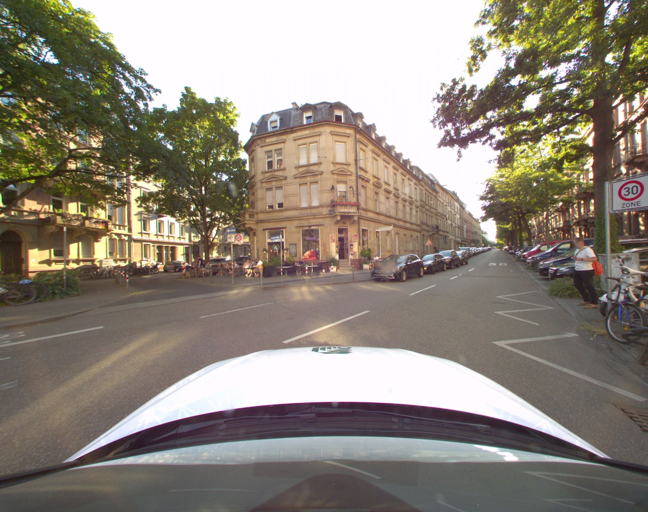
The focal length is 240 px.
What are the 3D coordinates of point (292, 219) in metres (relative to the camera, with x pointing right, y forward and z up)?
(-3.17, 21.32, 3.06)

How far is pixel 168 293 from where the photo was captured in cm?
1128

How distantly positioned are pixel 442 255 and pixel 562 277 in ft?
35.7

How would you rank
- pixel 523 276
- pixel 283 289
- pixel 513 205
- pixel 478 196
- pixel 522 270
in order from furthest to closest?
pixel 478 196, pixel 513 205, pixel 522 270, pixel 523 276, pixel 283 289

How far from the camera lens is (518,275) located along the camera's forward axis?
1411 cm

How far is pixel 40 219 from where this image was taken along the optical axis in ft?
63.5

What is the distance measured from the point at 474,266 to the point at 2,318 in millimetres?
27306

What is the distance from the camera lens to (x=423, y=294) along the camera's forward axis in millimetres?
8741

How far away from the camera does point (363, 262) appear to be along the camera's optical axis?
69.6 feet

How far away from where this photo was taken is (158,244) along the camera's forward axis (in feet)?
107

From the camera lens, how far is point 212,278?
19.1 meters

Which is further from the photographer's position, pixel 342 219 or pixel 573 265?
pixel 342 219

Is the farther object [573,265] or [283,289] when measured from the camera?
[283,289]

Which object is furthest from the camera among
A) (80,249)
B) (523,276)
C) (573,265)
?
(80,249)

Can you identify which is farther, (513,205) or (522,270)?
(513,205)

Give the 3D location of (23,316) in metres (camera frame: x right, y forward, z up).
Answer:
(-9.21, 7.31, -1.83)

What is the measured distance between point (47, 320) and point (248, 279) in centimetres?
1010

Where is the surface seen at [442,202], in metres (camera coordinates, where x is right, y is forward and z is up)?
(24.38, 51.80, 11.00)

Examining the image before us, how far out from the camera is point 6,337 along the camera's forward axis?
17.9ft

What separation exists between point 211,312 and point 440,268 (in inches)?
648

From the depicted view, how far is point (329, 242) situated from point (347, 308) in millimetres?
13780

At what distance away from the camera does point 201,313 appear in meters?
7.08

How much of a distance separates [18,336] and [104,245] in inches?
992
